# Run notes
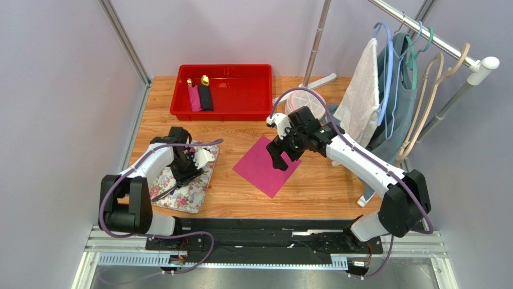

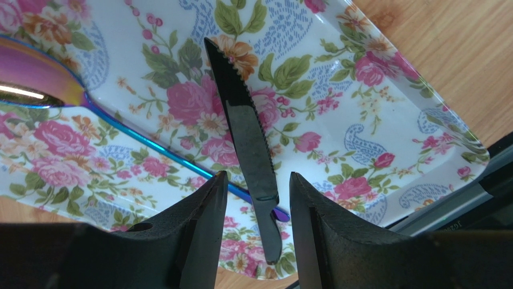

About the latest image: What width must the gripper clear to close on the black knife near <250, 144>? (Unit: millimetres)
Something like 19 millimeters.
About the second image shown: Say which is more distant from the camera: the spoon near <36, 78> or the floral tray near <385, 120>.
The floral tray is more distant.
